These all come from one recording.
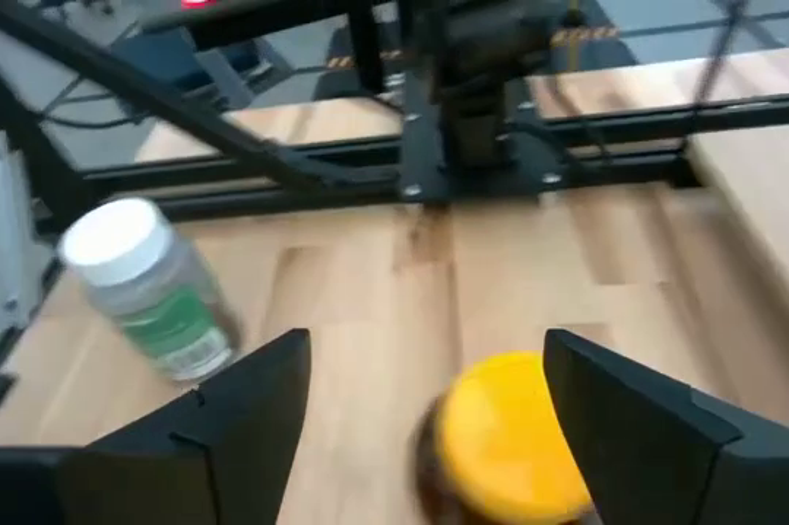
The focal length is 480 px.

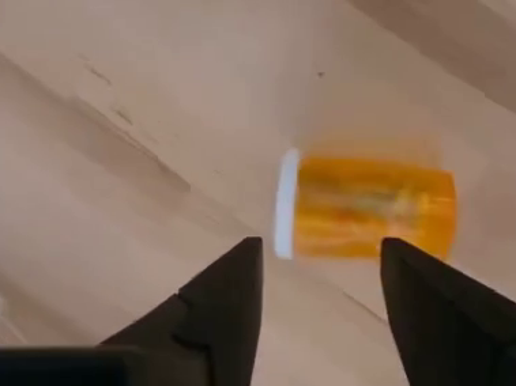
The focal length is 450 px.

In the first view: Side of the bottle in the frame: left.
